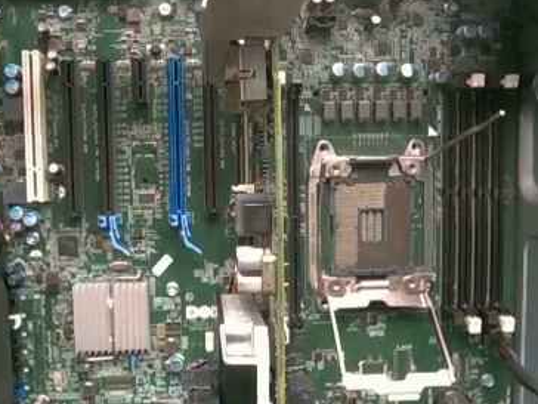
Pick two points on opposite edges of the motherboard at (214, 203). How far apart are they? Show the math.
Real span ≈ 30.7 cm
Endpoints: (4, 209), (512, 196)
Span in pixels = √((512 − 4)² + (209 − 196)²) = 508 px
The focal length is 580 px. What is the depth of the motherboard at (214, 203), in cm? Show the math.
Depth = focal length × real span ÷ span in pixels = 580 × 30.7 ÷ 508 = 35.1 cm
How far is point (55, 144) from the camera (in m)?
0.343
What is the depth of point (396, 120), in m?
0.348
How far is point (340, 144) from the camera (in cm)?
34.9
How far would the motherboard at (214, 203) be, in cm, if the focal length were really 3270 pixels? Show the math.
Depth = focal length × real span ÷ span in pixels = 3270 × 30.7 ÷ 508 = 197.6 cm
